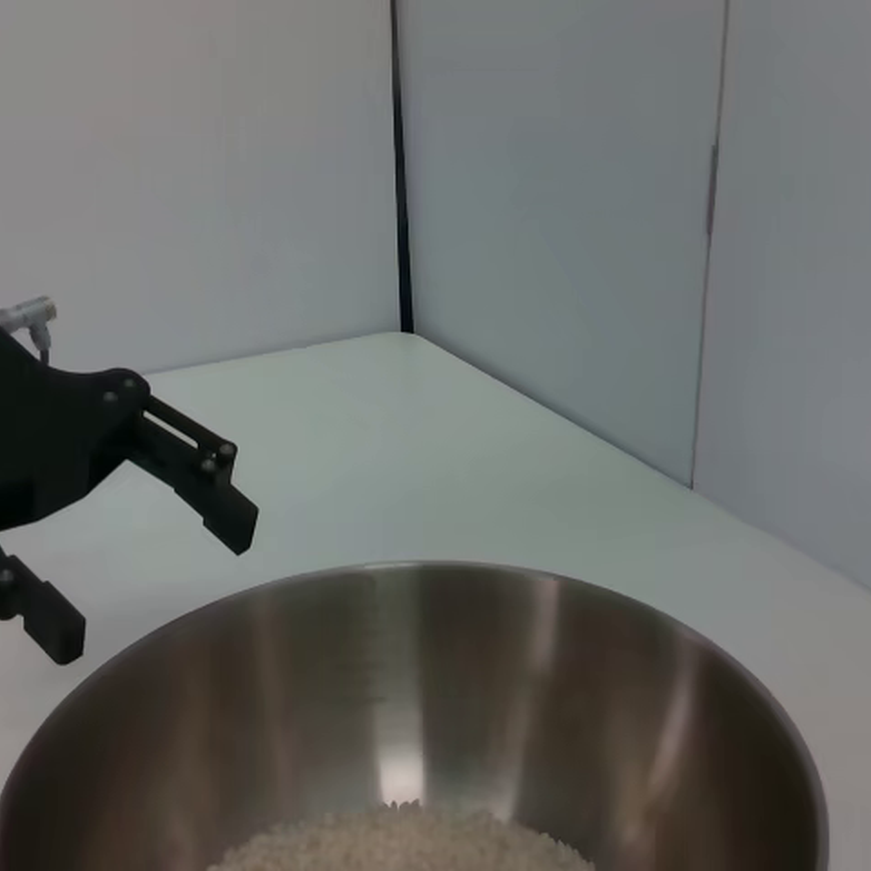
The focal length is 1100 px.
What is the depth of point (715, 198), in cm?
59.5
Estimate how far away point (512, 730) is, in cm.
39.2
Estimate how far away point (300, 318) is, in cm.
91.8
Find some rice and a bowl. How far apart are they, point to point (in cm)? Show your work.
Rice: pixel (396, 835), depth ≈ 37.7 cm
Bowl: pixel (538, 699), depth ≈ 38.9 cm
Difference in the image plane ≈ 6.6 cm
Depth difference = 38.9 − 37.7 = 1.2 cm
Straight-line distance = √(difference in the image plane² + depth difference²) = √(6.6² + 1.2²) = 6.7 cm
